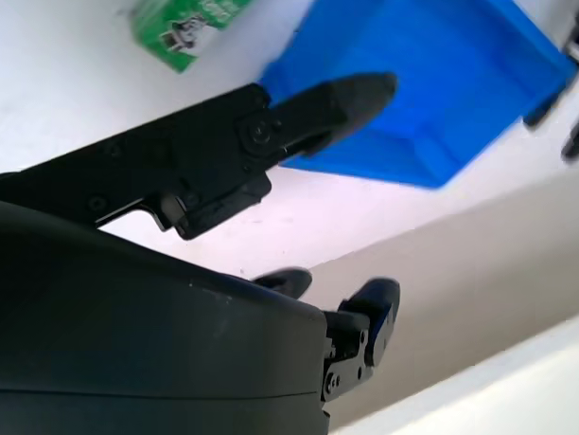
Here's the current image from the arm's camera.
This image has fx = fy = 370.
Q: Tell me the distance from the viewpoint to the spot at column 485, row 172.
A: 22 inches.
Q: Length of the straight line joining the spot at column 471, row 18 and the spot at column 562, row 82?
A: 4 inches.
Q: Looking at this photo, what's the depth of the spot at column 56, row 339?
A: 2 inches.
Q: Say whether the spot at column 490, row 396 is located less than 10 inches from the camera that shot this.
A: Nope.
Q: Tell me the distance from the viewpoint to the spot at column 308, row 50.
A: 10 inches.
Q: The spot at column 199, row 39 or the spot at column 471, row 18: which one is farther away from the camera?
A: The spot at column 471, row 18.
Q: How far is the spot at column 308, row 50 away from the spot at column 490, row 396?
A: 26 inches.
